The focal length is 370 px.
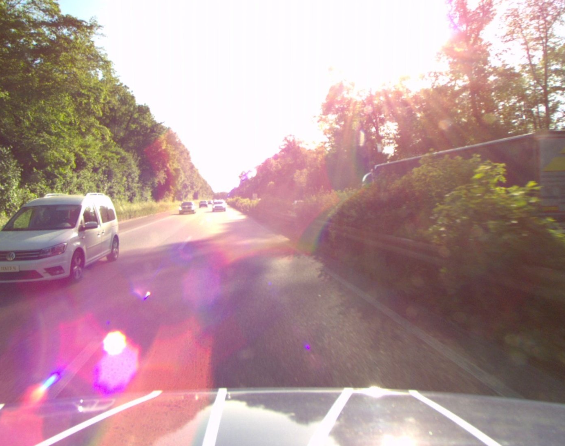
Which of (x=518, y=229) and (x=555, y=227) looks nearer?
(x=555, y=227)

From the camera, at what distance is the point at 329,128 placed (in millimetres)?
72797

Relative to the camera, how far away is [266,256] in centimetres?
1080

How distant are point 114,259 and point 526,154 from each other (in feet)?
48.0

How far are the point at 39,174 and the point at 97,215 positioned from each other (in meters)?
17.6

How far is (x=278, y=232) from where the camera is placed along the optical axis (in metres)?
17.9

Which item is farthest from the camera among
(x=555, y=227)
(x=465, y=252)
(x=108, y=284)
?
(x=108, y=284)

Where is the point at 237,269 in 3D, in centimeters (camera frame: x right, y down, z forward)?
(-115, 110, 878)

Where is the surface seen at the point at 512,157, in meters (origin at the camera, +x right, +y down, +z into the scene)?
(8.39, -2.51, 15.56)

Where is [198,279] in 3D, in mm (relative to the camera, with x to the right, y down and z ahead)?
(-1859, 1196, 7794)

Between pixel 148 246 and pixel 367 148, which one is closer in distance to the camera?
pixel 148 246

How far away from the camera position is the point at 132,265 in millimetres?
9338

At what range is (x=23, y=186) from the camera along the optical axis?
20.7 metres

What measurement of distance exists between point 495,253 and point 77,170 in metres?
32.3

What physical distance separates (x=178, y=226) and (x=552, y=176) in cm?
1764

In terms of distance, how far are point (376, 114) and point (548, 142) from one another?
48994mm

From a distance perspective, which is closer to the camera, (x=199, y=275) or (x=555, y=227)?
(x=555, y=227)

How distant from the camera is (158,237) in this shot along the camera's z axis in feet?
53.8

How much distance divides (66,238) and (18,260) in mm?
1038

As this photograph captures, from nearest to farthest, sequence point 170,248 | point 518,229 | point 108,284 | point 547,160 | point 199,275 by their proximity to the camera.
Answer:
point 518,229 → point 108,284 → point 199,275 → point 170,248 → point 547,160

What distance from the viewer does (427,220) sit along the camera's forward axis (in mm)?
9159

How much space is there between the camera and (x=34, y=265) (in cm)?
597

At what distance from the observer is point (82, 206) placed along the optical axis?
7745mm
